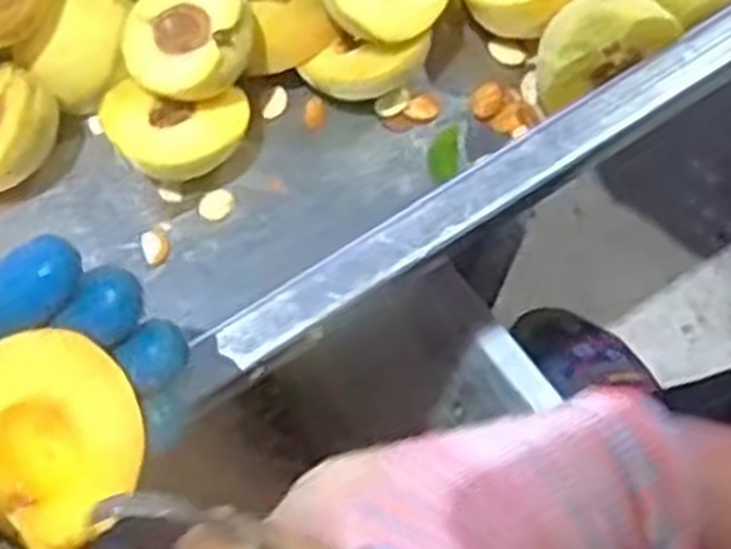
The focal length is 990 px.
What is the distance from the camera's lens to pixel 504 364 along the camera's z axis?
0.542 metres

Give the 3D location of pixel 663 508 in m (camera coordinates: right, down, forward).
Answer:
(0.075, 0.060, 0.271)

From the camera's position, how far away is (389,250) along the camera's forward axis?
1.215 feet

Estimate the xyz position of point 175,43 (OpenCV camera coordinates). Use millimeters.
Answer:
(-80, -96, 406)

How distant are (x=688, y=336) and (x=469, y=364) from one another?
342 mm

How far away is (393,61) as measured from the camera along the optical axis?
41.9 cm

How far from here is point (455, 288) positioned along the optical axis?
55.9 cm

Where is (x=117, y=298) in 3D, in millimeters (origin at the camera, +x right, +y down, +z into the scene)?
(-70, 7, 274)

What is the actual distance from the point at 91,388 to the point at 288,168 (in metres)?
0.185

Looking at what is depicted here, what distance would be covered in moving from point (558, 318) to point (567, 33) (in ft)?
1.406

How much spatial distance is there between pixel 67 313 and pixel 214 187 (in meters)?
0.169

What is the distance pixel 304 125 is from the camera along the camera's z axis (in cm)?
44.3

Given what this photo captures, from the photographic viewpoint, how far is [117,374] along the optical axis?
0.276 metres

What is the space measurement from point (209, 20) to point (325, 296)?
0.421ft

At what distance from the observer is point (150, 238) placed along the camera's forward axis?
417mm

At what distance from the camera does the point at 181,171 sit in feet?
1.345

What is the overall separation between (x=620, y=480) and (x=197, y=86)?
0.756ft

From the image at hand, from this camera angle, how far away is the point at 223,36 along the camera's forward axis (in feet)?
1.295
